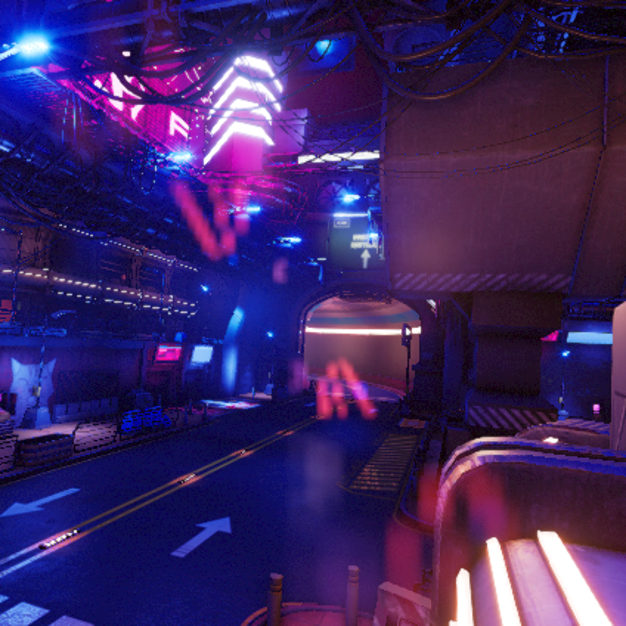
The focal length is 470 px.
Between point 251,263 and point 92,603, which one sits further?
point 251,263

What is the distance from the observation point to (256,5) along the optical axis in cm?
1287

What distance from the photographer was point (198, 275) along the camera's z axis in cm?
5016

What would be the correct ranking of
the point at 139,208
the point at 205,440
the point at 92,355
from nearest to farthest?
1. the point at 139,208
2. the point at 205,440
3. the point at 92,355

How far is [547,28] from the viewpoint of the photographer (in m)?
14.0

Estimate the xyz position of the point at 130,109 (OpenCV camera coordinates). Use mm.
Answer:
(-14574, -16105, 36886)

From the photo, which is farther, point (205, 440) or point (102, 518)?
point (205, 440)

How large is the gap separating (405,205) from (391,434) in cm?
1915

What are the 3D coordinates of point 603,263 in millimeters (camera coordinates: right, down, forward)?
(8786, -1496, 14924)

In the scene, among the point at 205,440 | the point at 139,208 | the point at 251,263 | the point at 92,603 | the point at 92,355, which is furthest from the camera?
the point at 251,263

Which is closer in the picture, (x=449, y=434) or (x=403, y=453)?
(x=449, y=434)

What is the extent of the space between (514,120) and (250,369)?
37.1 m

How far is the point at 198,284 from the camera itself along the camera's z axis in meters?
50.1

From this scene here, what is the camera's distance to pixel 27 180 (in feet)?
58.1

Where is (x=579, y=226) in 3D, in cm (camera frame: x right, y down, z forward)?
(777, -252, 1434)

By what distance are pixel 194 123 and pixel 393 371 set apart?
42.7 meters

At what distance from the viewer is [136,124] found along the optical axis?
3549 centimetres

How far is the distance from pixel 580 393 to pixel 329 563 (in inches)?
1488

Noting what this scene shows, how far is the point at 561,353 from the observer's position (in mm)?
42725

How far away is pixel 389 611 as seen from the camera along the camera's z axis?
8.48 m

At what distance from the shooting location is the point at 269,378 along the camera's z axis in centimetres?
4833

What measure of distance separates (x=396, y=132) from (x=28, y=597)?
48.3 ft

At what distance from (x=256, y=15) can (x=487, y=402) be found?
45.4ft
